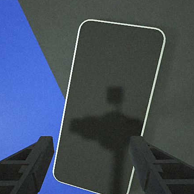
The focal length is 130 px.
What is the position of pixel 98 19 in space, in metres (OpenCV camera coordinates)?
(0.002, -0.069, 0.124)

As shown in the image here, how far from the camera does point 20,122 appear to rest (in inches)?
5.33

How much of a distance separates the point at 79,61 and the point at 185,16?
0.095 meters

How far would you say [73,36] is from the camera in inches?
5.00

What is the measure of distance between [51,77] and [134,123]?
0.088 meters

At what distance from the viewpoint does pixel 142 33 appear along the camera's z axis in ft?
0.365

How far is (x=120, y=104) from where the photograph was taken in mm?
114

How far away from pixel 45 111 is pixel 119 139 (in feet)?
0.249

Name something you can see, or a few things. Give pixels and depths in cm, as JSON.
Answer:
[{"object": "phone", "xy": [107, 105], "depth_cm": 11.5}]

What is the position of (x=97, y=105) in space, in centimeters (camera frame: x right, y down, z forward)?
(0.0, 0.8, 11.6)

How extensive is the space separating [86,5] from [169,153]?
0.498 ft

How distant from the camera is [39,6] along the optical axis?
0.131 meters

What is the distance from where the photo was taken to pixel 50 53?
13.0 cm

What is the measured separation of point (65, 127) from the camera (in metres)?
0.120

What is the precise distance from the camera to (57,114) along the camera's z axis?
0.130 meters
